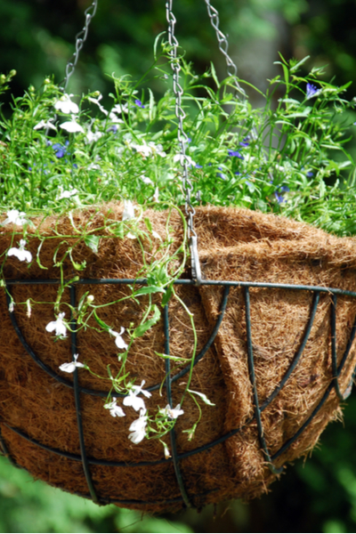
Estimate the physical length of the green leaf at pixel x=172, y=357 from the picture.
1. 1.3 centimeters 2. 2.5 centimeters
2.
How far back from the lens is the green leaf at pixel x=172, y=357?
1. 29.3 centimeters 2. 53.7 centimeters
2.
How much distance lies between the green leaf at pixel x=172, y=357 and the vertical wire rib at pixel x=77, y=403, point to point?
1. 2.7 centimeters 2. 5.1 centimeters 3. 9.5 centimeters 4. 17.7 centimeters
3.
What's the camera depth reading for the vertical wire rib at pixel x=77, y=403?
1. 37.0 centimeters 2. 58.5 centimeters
2.
